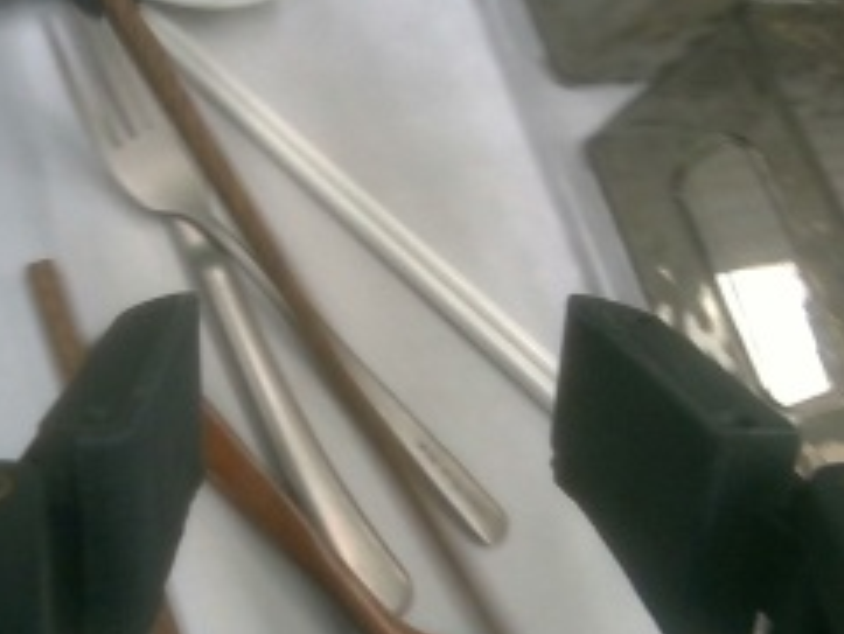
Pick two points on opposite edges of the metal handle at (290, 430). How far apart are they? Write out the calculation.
True size ≈ 12.3 cm
Endpoints: (171, 223), (393, 608)
Size in pixels = √((393 - 171)² + (608 - 223)²) = 444 px
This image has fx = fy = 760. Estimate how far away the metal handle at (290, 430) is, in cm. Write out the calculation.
Distance from the camera = focal length · true size / size in pixels = 760 · 12.3 / 444 = 21.1 cm
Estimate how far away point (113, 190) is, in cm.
22.2
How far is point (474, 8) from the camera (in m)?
0.30
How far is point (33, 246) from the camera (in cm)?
20.9
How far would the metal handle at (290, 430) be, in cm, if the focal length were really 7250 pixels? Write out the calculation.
Distance from the camera = focal length · true size / size in pixels = 7250 · 12.3 / 444 = 200.8 cm
